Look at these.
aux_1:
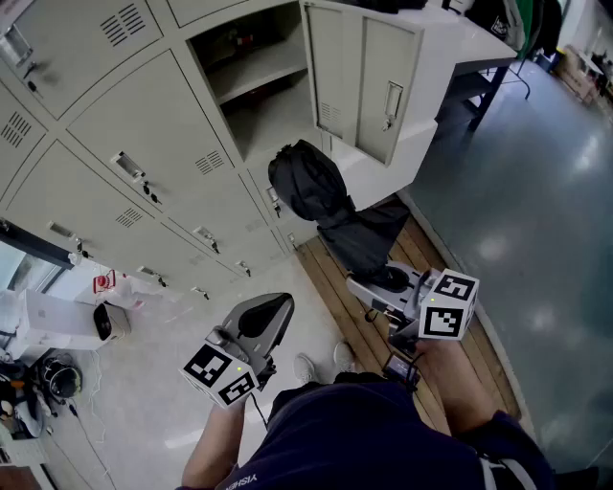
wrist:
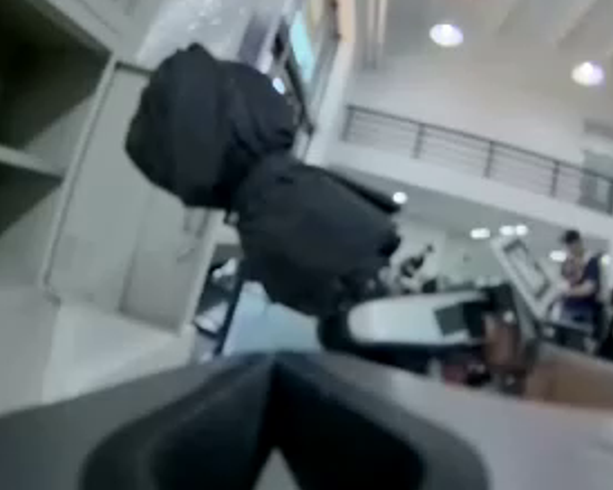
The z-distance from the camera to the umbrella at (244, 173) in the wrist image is 0.7 ft.
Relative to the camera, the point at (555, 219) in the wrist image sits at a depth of 17.5 ft.
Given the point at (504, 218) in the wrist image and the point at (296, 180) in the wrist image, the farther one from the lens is the point at (504, 218) in the wrist image.
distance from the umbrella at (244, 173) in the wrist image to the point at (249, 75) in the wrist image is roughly 0.2 ft
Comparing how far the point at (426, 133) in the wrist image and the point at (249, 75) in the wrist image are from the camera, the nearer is the point at (249, 75) in the wrist image.
